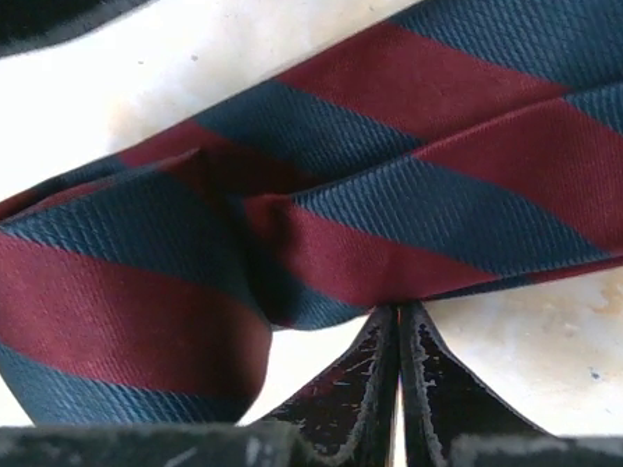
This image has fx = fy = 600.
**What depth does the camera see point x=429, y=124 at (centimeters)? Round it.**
13 centimeters.

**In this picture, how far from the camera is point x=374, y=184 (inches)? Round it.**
5 inches.

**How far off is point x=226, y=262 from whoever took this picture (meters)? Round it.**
0.13 meters.

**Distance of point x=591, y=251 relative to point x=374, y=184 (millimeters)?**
46 millimeters.

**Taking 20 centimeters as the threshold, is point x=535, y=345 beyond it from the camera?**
No.

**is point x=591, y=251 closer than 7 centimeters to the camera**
No.

